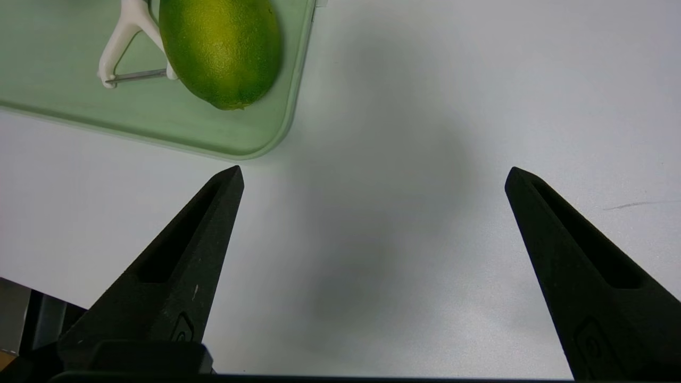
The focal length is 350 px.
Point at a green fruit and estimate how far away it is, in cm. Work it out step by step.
Position in the image: (221, 38)
Opposite edges: (166, 54), (281, 54)
Size in the image = 281 − 166 = 115 px
Physical size ≈ 6.4 cm
Depth = focal length × physical size ÷ size in the image = 350 × 6.4 ÷ 115 = 19.5 cm
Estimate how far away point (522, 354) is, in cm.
19.8
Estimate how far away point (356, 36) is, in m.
0.221
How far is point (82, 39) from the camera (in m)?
0.271
